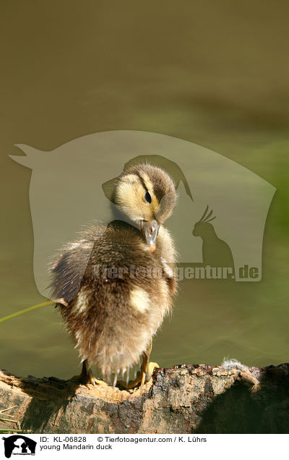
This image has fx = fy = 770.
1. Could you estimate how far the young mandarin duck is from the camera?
40.5 centimetres
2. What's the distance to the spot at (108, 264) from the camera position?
40.7 centimetres
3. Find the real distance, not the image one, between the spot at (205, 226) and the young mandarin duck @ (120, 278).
6.9 centimetres
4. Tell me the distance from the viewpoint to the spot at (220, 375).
41.2 centimetres
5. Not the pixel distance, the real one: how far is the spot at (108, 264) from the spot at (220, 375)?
8.5 centimetres
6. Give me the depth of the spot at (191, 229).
44.6 centimetres
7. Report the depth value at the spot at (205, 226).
44.6 centimetres
